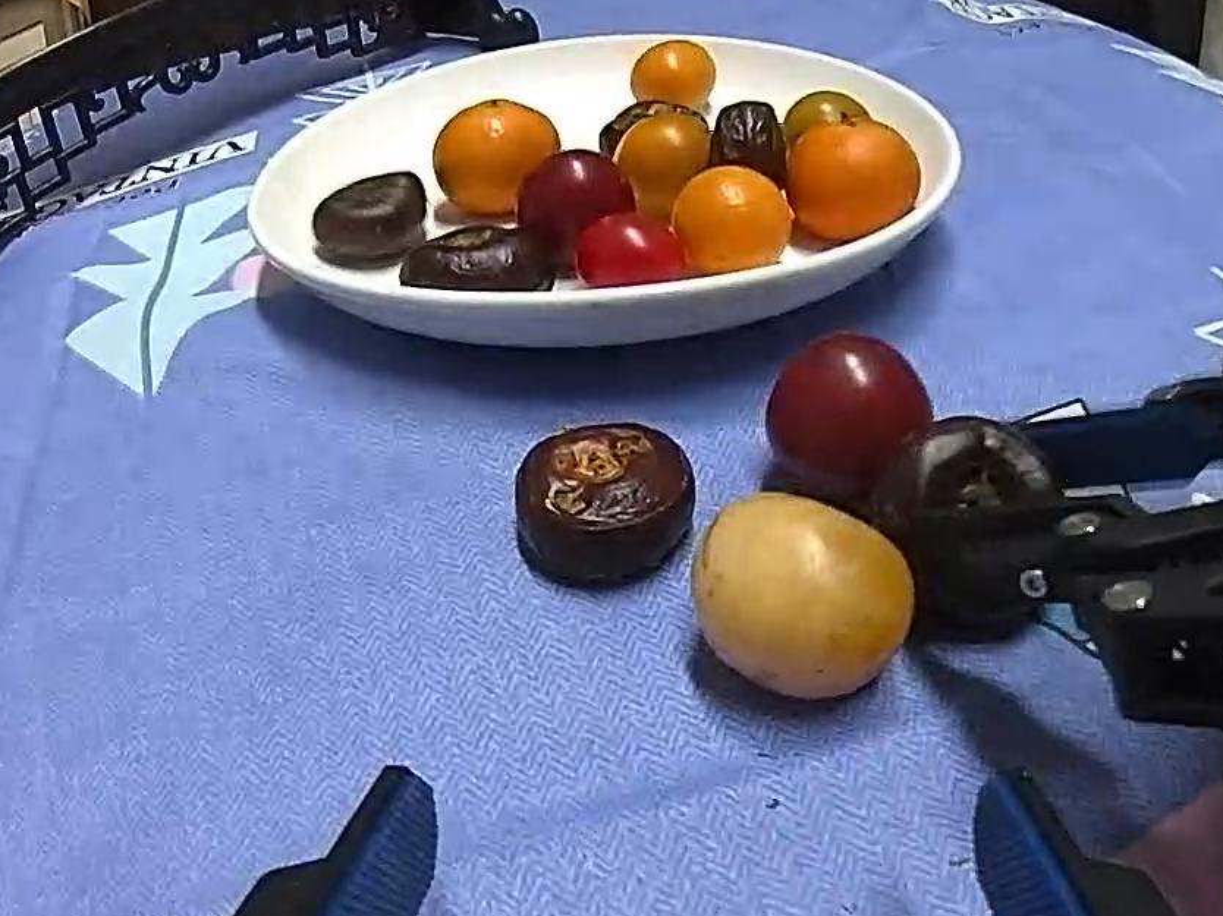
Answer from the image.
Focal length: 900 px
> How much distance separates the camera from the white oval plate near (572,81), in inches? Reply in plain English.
The estimated depth of the white oval plate near (572,81) from the camera is 14.9 inches.
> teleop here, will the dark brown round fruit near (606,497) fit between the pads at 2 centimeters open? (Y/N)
N
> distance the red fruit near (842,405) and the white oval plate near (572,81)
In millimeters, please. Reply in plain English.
The direct distance between the red fruit near (842,405) and the white oval plate near (572,81) works out to 280 millimeters.
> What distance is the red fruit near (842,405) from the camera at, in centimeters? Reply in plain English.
From the lens, the red fruit near (842,405) is about 19.4 centimeters away.
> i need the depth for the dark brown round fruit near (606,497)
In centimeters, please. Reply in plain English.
In camera coordinates, the dark brown round fruit near (606,497) has a depth of 19.3 centimeters.
